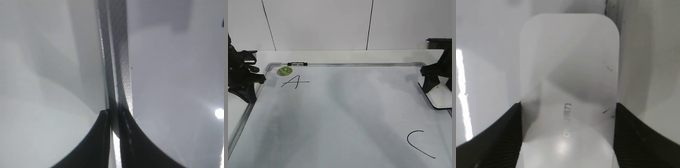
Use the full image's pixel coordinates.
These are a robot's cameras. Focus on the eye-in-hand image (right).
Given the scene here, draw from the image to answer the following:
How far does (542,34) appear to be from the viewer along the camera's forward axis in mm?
103

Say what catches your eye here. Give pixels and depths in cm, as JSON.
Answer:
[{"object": "eraser", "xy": [568, 87], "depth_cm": 10.7}]

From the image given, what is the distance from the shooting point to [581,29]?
0.101 meters

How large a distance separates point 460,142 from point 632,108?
175mm

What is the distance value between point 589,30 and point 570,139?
0.233ft

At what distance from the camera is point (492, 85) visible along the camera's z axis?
0.159m

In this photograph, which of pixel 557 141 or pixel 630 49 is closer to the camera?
pixel 557 141

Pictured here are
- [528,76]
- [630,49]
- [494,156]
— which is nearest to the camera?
[494,156]

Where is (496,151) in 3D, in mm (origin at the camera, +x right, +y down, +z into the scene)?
(-30, 31, 72)

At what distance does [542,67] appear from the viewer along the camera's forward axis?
106mm

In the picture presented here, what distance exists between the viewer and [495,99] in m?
0.162

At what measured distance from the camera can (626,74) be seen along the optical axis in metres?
0.157

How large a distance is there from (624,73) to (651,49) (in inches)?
1.19

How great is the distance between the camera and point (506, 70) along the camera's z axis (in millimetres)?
155

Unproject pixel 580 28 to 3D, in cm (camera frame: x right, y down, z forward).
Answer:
(0.7, -2.9, 10.1)

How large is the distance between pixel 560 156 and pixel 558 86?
4.9cm

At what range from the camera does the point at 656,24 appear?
146mm

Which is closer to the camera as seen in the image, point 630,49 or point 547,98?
point 547,98
